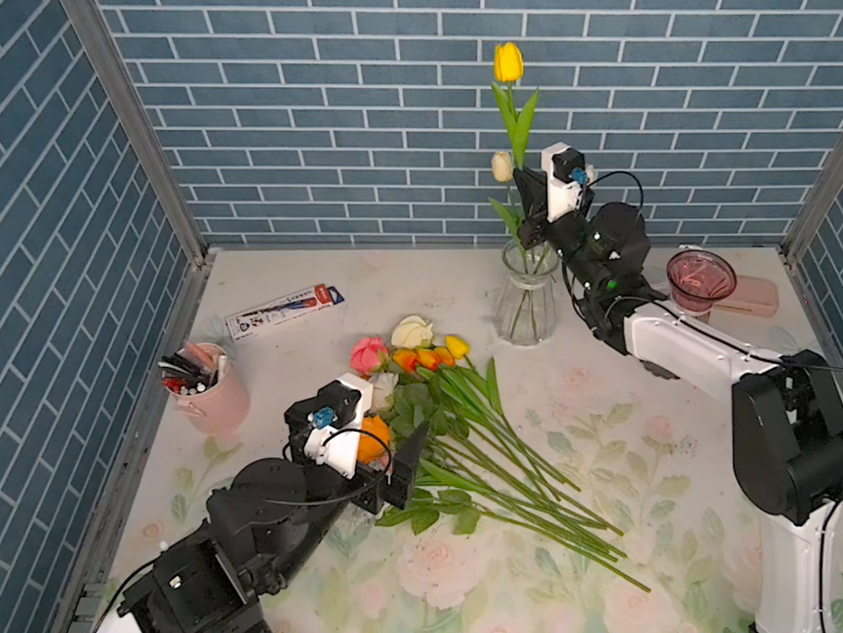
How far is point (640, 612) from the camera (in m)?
0.82
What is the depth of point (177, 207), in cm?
116.3
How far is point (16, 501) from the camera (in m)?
0.78
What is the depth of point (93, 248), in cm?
93.9
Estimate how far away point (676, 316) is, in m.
0.68
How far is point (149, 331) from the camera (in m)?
1.10
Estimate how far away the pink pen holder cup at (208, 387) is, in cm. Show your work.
Real size ≈ 9.9 cm
Opposite edges: (180, 410), (235, 364)
Apparent size = √((235 - 180)² + (410 - 364)²) = 72 px
Focal length ≈ 630 px
Depth = focal length × real size / apparent size = 630 × 9.9 / 72 = 86.6 cm
